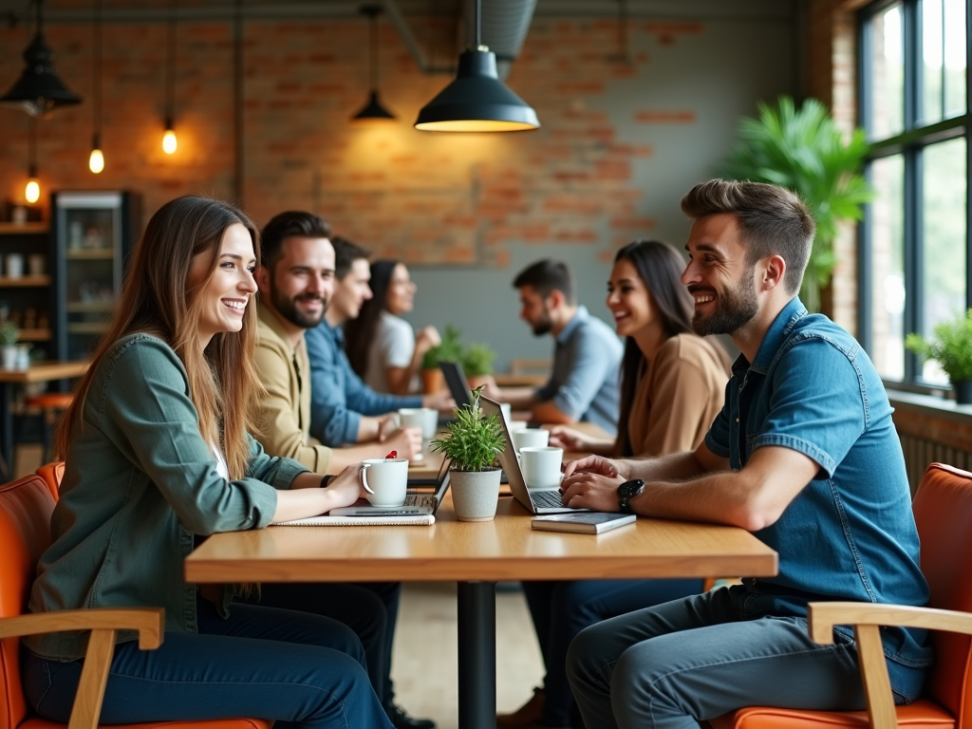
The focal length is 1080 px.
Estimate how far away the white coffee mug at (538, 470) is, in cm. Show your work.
Edges: (519, 462), (561, 462)
True size ≈ 9.1 cm
Size in pixels = 561 − 519 = 42 px
Distance = focal length × true size / size in pixels = 1080 × 9.1 / 42 = 234.0 cm
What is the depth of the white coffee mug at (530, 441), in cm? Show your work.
Edges: (513, 442), (549, 434)
True size ≈ 9.3 cm
Size in pixels = √((549 − 513)² + (442 − 434)²) = 37 px
Distance = focal length × true size / size in pixels = 1080 × 9.3 / 37 = 271.5 cm
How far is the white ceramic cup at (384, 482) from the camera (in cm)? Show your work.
Edges: (360, 476), (407, 476)
True size ≈ 9.0 cm
Size in pixels = 407 − 360 = 47 px
Distance = focal length × true size / size in pixels = 1080 × 9.0 / 47 = 206.8 cm
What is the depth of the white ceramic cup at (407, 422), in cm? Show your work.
Edges: (413, 408), (414, 461)
True size ≈ 16.0 cm
Size in pixels = √((414 − 413)² + (461 − 408)²) = 53 px
Distance = focal length × true size / size in pixels = 1080 × 16.0 / 53 = 326.0 cm
